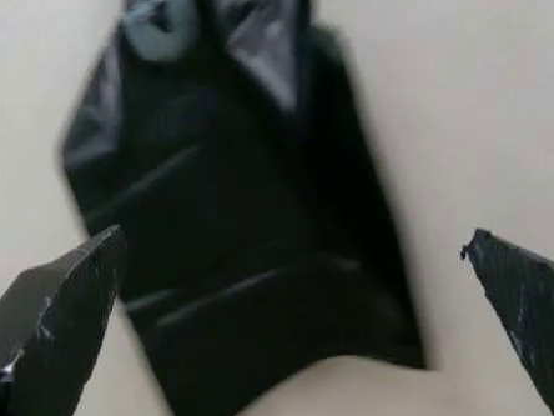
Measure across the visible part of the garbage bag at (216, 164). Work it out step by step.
True size: about 28.5 cm
Edge pixels: (79, 206), (360, 121)
Size in pixels = sqrt((360 - 79)^2 + (206 - 121)^2) = 294 px
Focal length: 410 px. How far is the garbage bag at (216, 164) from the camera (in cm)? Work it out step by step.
Depth = focal length * true size / size in pixels = 410 * 28.5 / 294 = 39.7 cm
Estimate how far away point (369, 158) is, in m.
0.356
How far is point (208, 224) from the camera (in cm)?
43.9
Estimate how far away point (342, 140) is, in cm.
35.7
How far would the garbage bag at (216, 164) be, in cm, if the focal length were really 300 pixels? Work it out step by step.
Depth = focal length * true size / size in pixels = 300 * 28.5 / 294 = 29.1 cm
